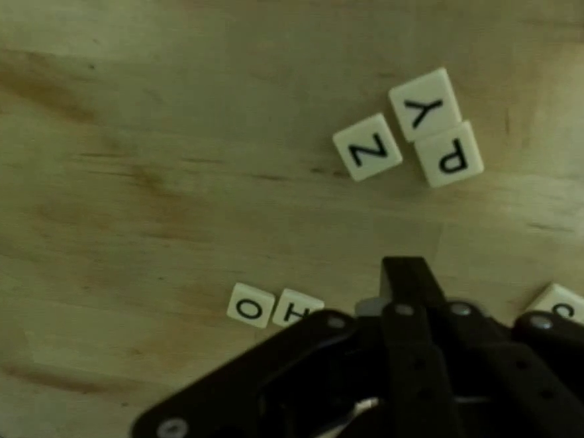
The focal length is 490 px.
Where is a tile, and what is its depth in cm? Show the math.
Pixel: (426, 107)
Edge pixels: (396, 116), (454, 95)
Size in the image = √((454 - 396)² + (116 - 95)²) = 62 px
Actual size ≈ 1.9 cm
Depth = focal length · actual size / size in the image = 490 · 1.9 / 62 = 15.0 cm
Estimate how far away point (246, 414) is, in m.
0.09
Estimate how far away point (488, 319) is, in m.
0.12
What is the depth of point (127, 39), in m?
0.16
